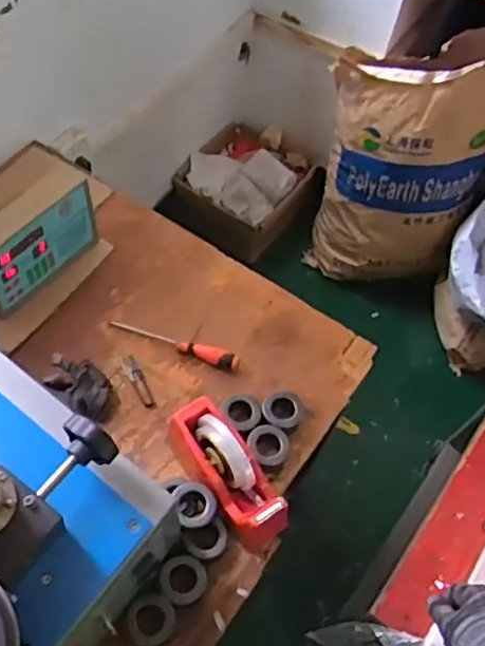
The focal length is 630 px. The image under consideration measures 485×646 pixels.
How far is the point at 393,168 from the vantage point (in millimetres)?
1531

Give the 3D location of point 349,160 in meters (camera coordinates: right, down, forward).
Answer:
(0.248, -0.390, 1.571)

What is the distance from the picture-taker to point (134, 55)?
1.346 metres

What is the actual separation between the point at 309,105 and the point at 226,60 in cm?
26.4

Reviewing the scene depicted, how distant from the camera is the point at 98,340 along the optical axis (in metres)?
1.000

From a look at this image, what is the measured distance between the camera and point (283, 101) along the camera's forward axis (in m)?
1.809

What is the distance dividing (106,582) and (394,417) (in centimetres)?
113.3

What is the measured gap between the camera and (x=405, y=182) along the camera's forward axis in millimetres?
1546

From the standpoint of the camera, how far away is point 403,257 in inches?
66.84

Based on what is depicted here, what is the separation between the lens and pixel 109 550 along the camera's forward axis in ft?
2.145

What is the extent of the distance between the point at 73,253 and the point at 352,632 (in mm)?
713

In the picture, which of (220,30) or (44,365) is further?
(220,30)

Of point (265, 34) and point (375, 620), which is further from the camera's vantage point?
point (265, 34)

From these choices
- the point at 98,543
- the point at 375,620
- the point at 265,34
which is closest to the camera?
the point at 98,543

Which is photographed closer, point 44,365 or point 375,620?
point 375,620

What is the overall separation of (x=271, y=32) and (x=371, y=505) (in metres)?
1.239

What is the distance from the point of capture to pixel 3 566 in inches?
22.92

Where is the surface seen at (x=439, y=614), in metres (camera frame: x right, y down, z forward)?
(0.203, 0.309, 0.679)

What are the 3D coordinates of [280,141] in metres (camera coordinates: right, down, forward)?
(0.101, -0.533, 1.898)

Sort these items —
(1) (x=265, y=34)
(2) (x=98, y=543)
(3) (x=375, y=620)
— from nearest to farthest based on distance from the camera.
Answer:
(2) (x=98, y=543)
(3) (x=375, y=620)
(1) (x=265, y=34)

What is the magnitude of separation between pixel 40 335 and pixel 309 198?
39.17 inches

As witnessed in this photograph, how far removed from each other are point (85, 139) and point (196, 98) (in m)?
0.650

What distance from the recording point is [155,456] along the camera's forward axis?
0.911 meters
